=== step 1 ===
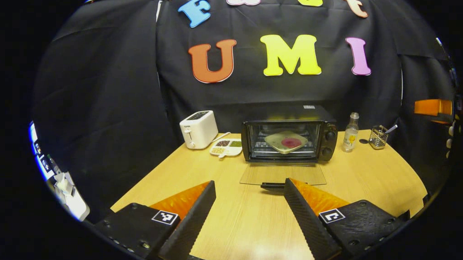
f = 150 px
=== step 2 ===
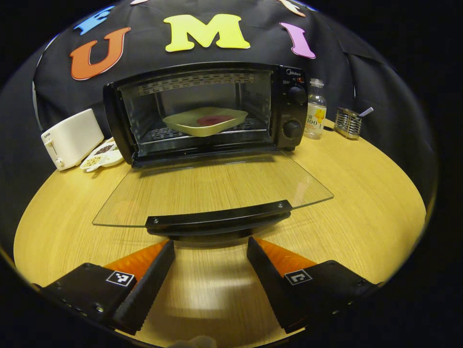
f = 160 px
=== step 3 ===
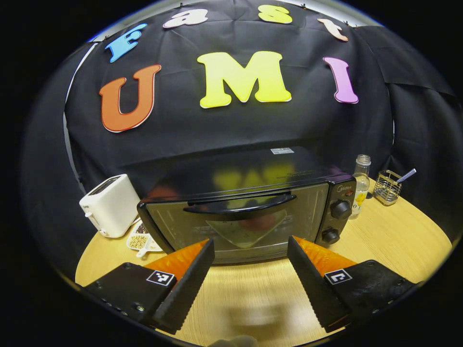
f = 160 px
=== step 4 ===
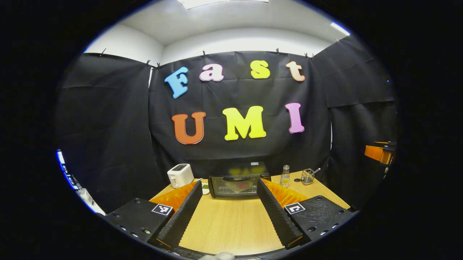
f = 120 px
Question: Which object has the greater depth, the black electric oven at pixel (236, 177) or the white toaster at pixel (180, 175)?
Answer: The white toaster.

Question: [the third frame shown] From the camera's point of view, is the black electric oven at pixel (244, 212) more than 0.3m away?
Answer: No.

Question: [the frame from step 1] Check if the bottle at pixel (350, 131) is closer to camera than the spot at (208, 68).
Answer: Yes.

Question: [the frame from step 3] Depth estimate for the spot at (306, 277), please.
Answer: 0.078m.

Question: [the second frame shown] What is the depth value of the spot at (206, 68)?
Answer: 0.168m.

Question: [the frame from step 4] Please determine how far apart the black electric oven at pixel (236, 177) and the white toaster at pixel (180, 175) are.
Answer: 0.397m.

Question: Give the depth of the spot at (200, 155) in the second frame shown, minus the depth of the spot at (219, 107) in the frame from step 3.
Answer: -0.248m.

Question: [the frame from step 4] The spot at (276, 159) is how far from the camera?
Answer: 0.891m.

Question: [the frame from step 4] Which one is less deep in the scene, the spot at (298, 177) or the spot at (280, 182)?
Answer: The spot at (280, 182).

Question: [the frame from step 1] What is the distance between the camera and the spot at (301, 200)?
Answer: 0.094m.

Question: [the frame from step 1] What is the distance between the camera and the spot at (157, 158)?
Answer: 0.897m.

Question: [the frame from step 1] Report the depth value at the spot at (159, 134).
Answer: 0.896m.

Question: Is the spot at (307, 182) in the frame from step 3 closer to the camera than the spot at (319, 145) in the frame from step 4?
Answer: Yes.

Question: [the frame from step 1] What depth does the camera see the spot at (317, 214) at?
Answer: 0.070m.

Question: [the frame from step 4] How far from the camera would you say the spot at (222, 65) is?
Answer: 0.883m.

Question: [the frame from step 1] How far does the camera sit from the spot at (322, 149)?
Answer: 0.424m.

